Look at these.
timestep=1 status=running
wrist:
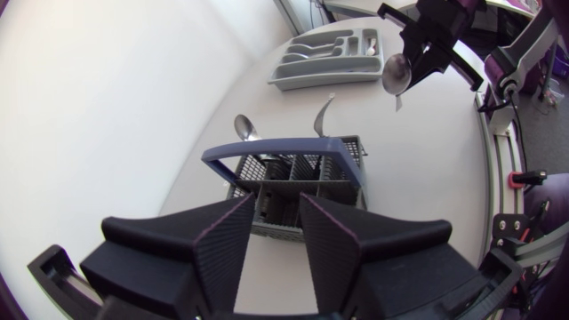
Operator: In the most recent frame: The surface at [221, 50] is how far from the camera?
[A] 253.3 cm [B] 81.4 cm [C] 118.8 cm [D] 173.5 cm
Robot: B
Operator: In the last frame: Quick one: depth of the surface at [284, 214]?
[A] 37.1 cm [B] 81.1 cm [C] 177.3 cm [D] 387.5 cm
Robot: A
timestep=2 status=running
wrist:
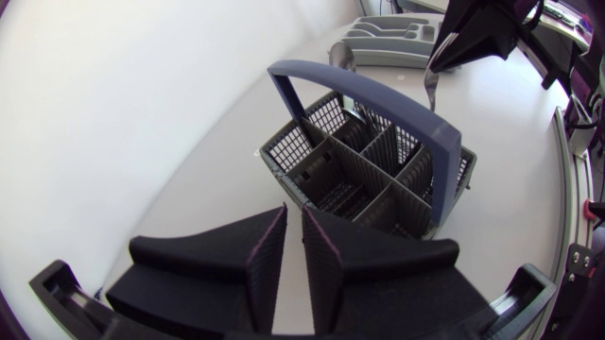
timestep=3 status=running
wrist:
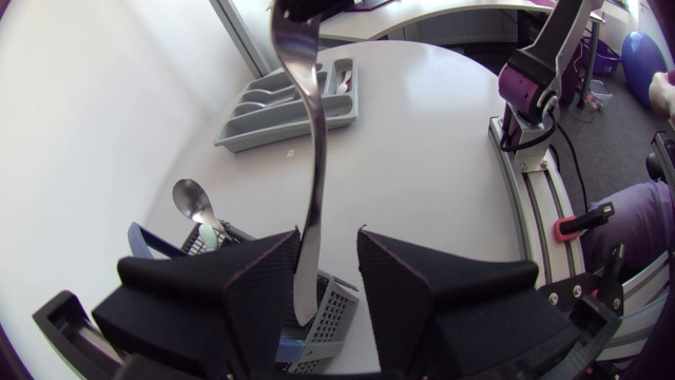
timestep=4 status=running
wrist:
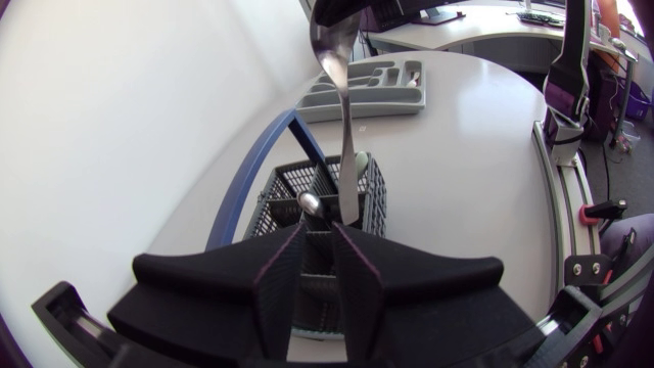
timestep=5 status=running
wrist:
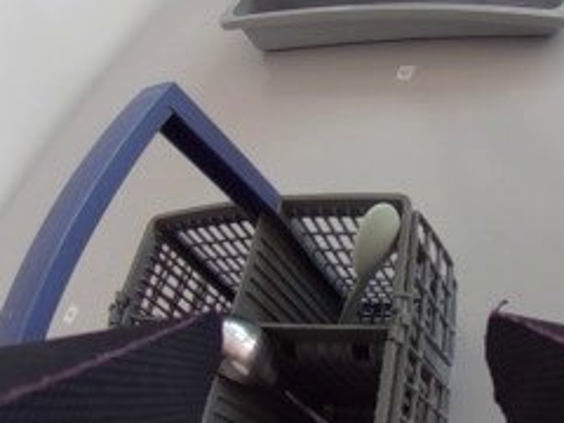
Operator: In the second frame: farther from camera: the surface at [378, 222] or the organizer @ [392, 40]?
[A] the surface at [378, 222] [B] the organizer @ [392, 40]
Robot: B
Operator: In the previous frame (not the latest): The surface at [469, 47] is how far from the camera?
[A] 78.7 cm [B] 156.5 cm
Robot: B
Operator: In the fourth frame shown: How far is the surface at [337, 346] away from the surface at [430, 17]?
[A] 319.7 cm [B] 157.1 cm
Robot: B
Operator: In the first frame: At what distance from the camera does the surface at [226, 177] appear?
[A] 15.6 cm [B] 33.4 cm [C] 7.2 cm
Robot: B
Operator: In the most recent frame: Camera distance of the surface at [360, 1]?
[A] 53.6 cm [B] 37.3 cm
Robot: A
